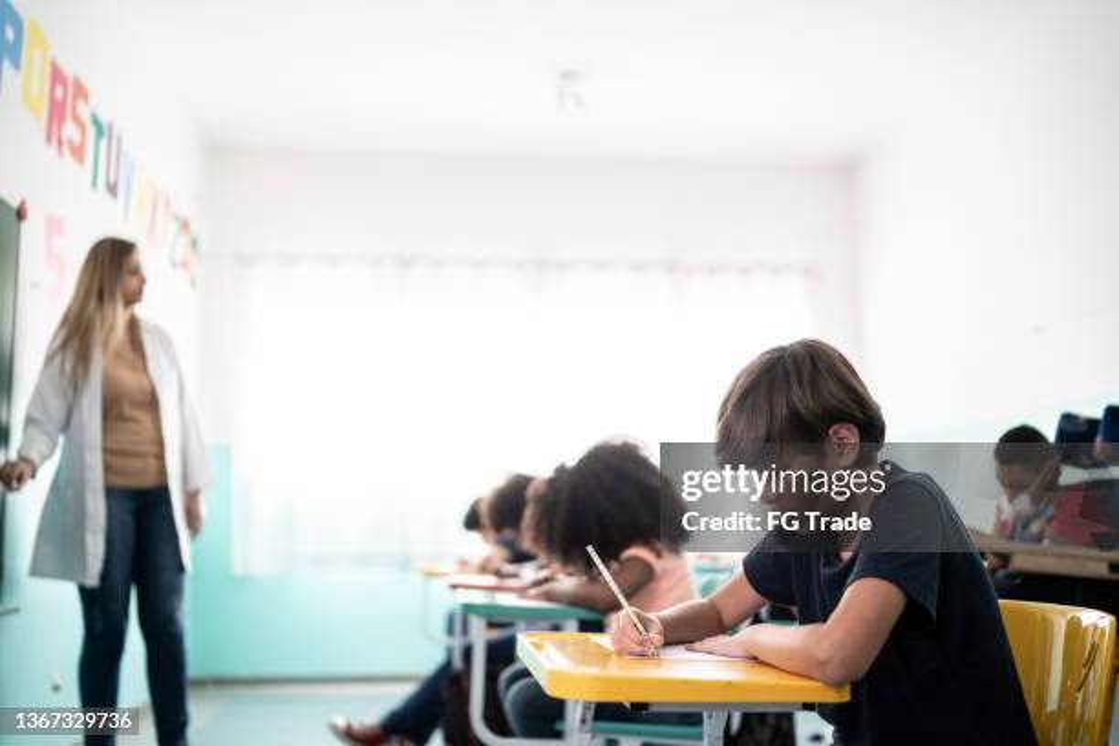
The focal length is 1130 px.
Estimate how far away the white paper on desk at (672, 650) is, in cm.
147.9
